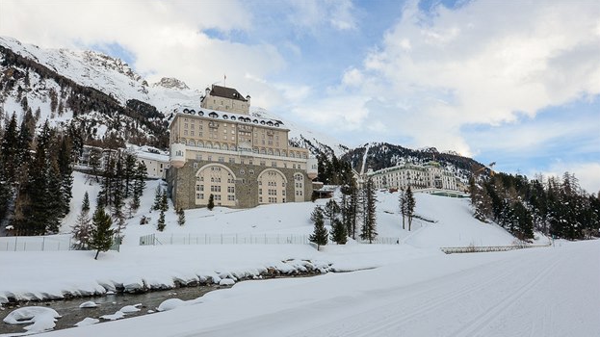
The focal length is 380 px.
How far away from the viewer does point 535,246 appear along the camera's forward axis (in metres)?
72.5

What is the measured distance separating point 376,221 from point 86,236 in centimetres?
5210

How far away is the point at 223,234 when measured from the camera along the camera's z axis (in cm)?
5608

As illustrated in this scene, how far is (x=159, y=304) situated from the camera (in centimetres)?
2090

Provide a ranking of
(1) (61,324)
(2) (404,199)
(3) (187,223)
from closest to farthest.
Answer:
(1) (61,324) < (3) (187,223) < (2) (404,199)

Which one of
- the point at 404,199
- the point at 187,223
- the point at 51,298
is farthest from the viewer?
the point at 404,199

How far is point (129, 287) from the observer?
86.0 ft

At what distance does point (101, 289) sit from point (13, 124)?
2596 inches

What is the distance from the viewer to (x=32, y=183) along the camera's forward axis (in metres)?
57.5

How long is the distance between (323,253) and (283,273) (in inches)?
394

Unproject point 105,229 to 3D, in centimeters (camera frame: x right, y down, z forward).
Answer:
(-1635, 515, 3202)

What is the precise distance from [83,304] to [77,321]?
13.9ft

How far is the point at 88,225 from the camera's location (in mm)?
40033

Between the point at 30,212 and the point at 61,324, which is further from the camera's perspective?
the point at 30,212

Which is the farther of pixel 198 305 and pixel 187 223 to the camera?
pixel 187 223

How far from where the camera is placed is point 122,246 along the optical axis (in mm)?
35930

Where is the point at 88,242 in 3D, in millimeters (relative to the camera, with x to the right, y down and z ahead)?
(-17986, 6262, 32339)

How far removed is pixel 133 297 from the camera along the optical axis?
2433 cm

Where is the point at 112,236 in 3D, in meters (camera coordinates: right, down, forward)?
(-16.65, 6.03, 33.77)

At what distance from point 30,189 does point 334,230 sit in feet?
150

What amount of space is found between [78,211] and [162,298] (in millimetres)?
56773

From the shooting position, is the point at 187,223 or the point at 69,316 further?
the point at 187,223

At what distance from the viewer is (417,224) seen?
75276 millimetres
